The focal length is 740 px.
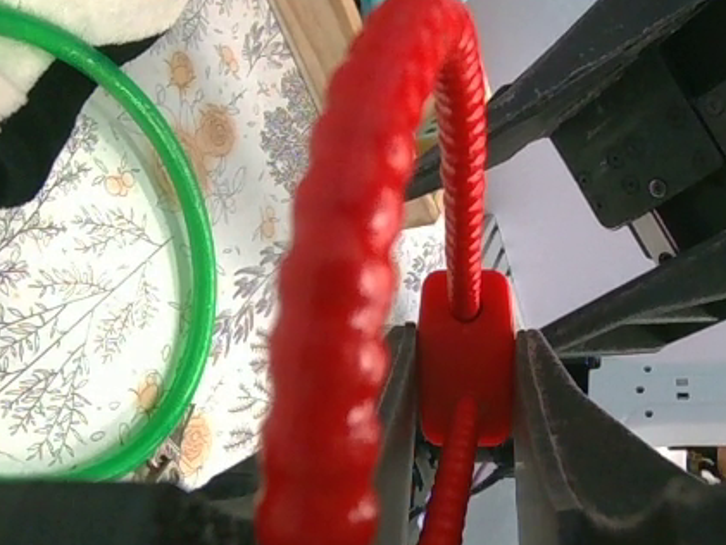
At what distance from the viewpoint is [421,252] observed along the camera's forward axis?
66.6 cm

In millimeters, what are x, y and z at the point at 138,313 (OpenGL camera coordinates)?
(-104, -19, -374)

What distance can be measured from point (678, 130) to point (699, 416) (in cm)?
34.1

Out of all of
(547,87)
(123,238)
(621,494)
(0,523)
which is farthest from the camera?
(123,238)

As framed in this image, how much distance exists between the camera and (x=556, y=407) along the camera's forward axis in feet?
0.318

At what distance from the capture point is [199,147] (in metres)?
0.425

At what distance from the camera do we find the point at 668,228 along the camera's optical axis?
0.744 ft

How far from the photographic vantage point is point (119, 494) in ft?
0.128

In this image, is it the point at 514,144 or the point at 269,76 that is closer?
the point at 514,144

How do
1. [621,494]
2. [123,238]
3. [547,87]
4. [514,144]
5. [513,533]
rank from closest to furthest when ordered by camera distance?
[621,494] → [547,87] → [514,144] → [123,238] → [513,533]

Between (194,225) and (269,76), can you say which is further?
(269,76)

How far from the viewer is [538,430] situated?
92 millimetres

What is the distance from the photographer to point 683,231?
225 millimetres

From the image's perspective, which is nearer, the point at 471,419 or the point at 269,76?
the point at 471,419

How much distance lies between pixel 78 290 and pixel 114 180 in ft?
0.189

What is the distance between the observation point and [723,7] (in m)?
0.191

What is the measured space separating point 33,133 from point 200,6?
17.4 cm

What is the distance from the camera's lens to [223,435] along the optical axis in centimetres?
41.5

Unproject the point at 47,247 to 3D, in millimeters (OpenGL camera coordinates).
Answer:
(-130, 11, -335)

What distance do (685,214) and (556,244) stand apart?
0.647m

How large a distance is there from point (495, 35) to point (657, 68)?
0.580m

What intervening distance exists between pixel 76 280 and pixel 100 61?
9.5 cm

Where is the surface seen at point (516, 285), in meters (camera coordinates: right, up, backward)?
(0.192, -0.016, -0.903)
